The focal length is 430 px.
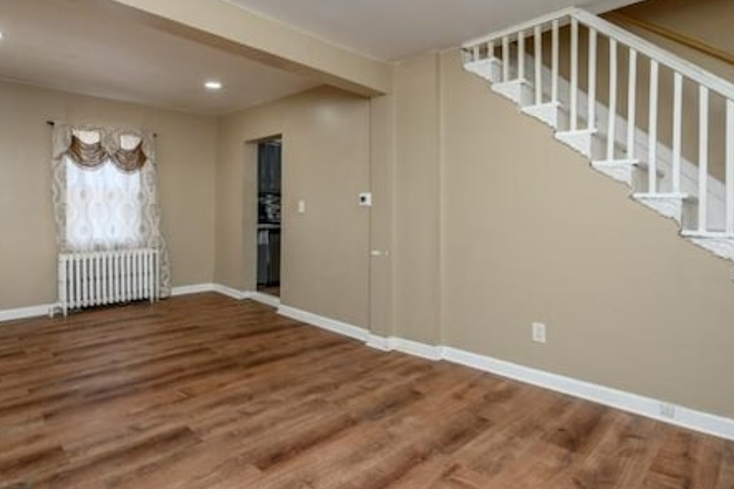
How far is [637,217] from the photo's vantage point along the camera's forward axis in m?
2.84

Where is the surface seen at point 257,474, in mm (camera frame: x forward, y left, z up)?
(2061, 519, -1065)

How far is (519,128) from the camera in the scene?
3262 millimetres

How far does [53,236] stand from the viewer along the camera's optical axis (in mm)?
4723

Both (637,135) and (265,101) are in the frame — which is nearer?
(637,135)

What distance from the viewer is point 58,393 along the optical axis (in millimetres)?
2800

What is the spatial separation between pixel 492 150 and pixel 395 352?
1.91m

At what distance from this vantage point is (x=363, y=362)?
364cm

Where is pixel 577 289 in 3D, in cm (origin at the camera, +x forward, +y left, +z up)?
(308, -141, -29)

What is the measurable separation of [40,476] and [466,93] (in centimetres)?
361

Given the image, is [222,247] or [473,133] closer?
[473,133]

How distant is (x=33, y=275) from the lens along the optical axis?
462cm

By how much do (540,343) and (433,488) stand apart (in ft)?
5.23

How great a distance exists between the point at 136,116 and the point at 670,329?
5.80 m

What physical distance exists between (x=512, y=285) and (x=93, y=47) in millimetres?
3897

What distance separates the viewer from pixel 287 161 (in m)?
5.00

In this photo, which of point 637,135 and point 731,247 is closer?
point 731,247

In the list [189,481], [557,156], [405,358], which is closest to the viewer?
[189,481]

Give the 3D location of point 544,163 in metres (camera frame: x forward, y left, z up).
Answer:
(3.16, -1.25, 0.60)

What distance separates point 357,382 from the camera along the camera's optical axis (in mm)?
3211

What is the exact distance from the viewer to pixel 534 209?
323 cm

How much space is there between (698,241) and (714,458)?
113 centimetres

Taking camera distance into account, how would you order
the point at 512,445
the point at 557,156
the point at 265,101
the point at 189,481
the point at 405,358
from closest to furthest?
1. the point at 189,481
2. the point at 512,445
3. the point at 557,156
4. the point at 405,358
5. the point at 265,101
